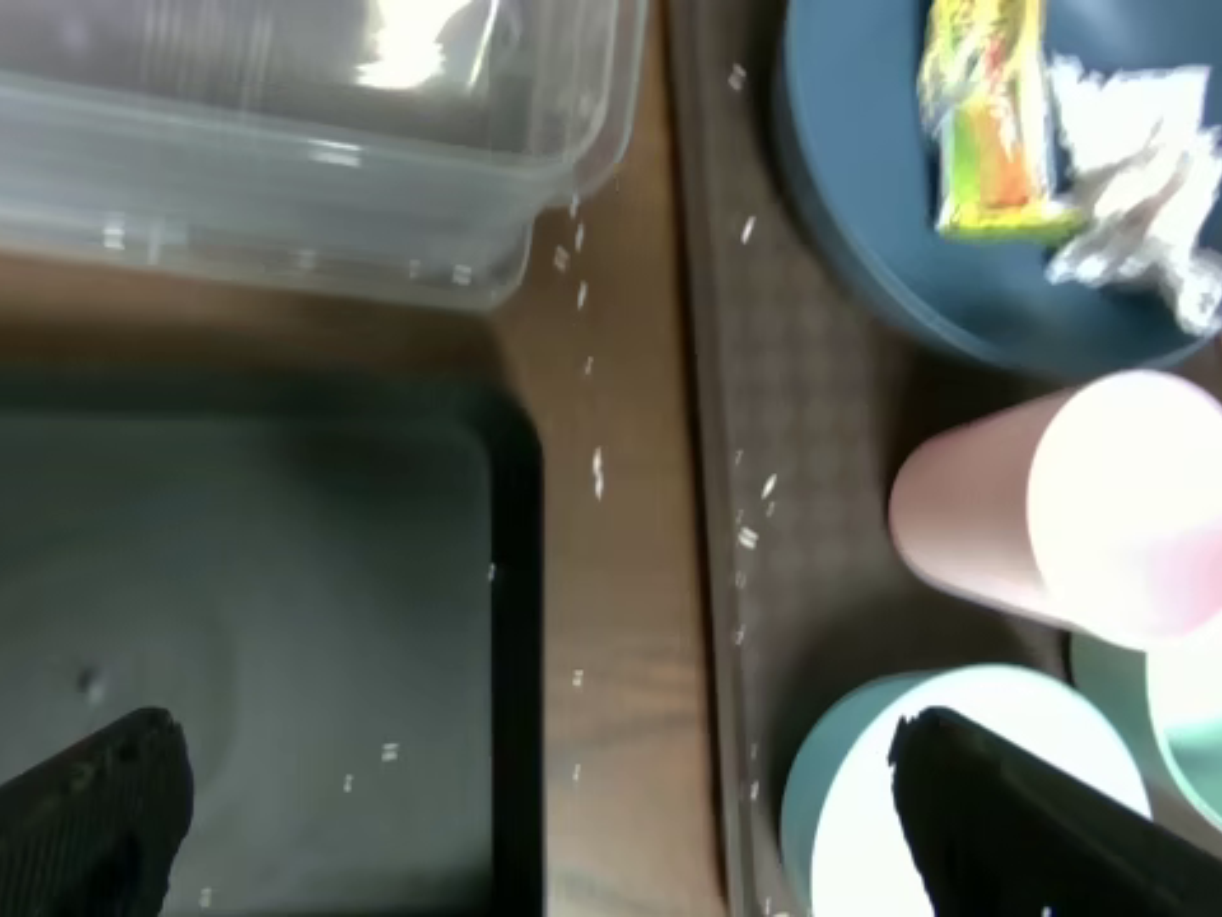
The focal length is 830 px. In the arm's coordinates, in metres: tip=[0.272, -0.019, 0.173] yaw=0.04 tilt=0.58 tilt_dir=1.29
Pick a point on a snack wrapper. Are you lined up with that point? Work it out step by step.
Snack wrapper: pixel (981, 85)
Going straight down, the gripper lands at: (423, 612)
Offset right in the image ≈ 0.199 m
Offset up in the image ≈ 0.193 m
Image right, in the arm's axes = (cos(yaw), sin(yaw)) = (cos(0.04), sin(0.04)) = (0.999, 0.040)
Image up, in the arm's axes = (-sin(yaw), cos(yaw)) = (-0.040, 0.999)
Move = offset right × image right + offset up × image up = 0.199 × (0.999, 0.040) + 0.193 × (-0.040, 0.999) = (0.191, 0.201) m
New position = tip + move = (0.272, -0.019) + (0.191, 0.201) = (0.463, 0.182) m
Distance to move = √(0.191² + 0.201²) = 0.277 m
Lined up (within 0.02 m)? 0.277 ≥ 0.02, so no
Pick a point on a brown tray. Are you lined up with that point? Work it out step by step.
Brown tray: pixel (823, 396)
Going straight down, the gripper lands at: (423, 612)
Offset right in the image ≈ 0.144 m
Offset up in the image ≈ 0.077 m
Image right, in the arm's axes = (cos(yaw), sin(yaw)) = (cos(0.04), sin(0.04)) = (0.999, 0.040)
Image up, in the arm's axes = (-sin(yaw), cos(yaw)) = (-0.040, 0.999)
Move = offset right × image right + offset up × image up = 0.144 × (0.999, 0.040) + 0.077 × (-0.040, 0.999) = (0.141, 0.083) m
New position = tip + move = (0.272, -0.019) + (0.141, 0.083) = (0.413, 0.064) m
Distance to move = √(0.141² + 0.083²) = 0.164 m
Lined up (within 0.02 m)? 0.164 ≥ 0.02, so no
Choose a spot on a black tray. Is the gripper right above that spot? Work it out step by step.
Black tray: pixel (36, 551)
Going straight down, the gripper lands at: (423, 612)
Offset right in the image ≈ -0.118 m
Offset up in the image ≈ 0.019 m
Image right, in the arm's axes = (cos(yaw), sin(yaw)) = (cos(0.04), sin(0.04)) = (0.999, 0.040)
Image up, in the arm's axes = (-sin(yaw), cos(yaw)) = (-0.040, 0.999)
Move = offset right × image right + offset up × image up = -0.118 × (0.999, 0.040) + 0.019 × (-0.040, 0.999) = (-0.119, 0.014) m
New position = tip + move = (0.272, -0.019) + (-0.119, 0.014) = (0.153, -0.005) m
Distance to move = √((-0.119)² + 0.014²) = 0.120 m
Lined up (within 0.02 m)? 0.120 ≥ 0.02, so no
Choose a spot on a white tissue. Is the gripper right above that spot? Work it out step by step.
White tissue: pixel (1151, 161)
Going straight down, the gripper lands at: (423, 612)
Offset right in the image ≈ 0.260 m
Offset up in the image ≈ 0.165 m
Image right, in the arm's axes = (cos(yaw), sin(yaw)) = (cos(0.04), sin(0.04)) = (0.999, 0.040)
Image up, in the arm's axes = (-sin(yaw), cos(yaw)) = (-0.040, 0.999)
Move = offset right × image right + offset up × image up = 0.260 × (0.999, 0.040) + 0.165 × (-0.040, 0.999) = (0.253, 0.175) m
New position = tip + move = (0.272, -0.019) + (0.253, 0.175) = (0.525, 0.156) m
Distance to move = √(0.253² + 0.175²) = 0.308 m
Lined up (within 0.02 m)? 0.308 ≥ 0.02, so no
